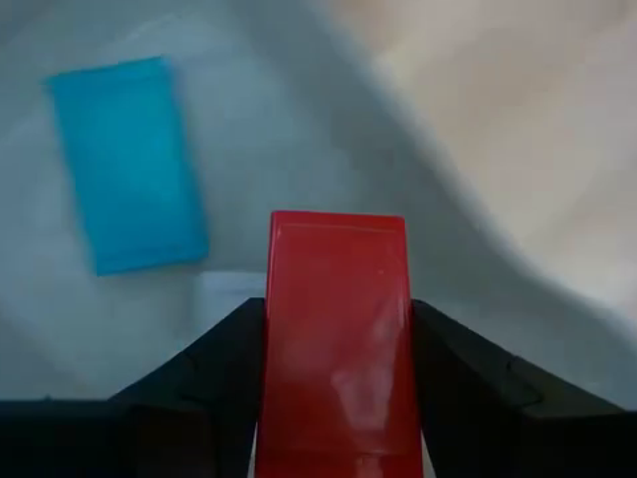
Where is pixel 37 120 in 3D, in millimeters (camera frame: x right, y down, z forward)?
(-94, -40, 137)

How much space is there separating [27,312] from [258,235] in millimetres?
84

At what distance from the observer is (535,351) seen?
187 millimetres

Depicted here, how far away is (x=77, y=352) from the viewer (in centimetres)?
14.4

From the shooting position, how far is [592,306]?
0.627 feet

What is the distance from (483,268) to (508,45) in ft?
0.288

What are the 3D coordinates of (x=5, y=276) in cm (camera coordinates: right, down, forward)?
(-10.6, 1.3, 13.8)

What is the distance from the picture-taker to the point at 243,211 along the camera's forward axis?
0.155m

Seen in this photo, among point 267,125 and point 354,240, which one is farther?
point 267,125

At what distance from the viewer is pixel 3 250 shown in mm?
138

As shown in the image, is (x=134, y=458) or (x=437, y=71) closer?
(x=134, y=458)

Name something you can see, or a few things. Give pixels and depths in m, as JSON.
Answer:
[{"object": "red block", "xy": [337, 337], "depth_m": 0.092}]

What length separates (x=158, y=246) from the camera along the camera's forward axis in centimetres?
13.1

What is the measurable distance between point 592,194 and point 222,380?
181 mm

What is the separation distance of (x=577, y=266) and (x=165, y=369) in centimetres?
18.0

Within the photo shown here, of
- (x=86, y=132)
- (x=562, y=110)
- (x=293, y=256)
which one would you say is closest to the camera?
(x=293, y=256)

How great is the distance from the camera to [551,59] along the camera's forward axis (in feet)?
0.577

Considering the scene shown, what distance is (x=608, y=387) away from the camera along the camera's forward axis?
19.7cm
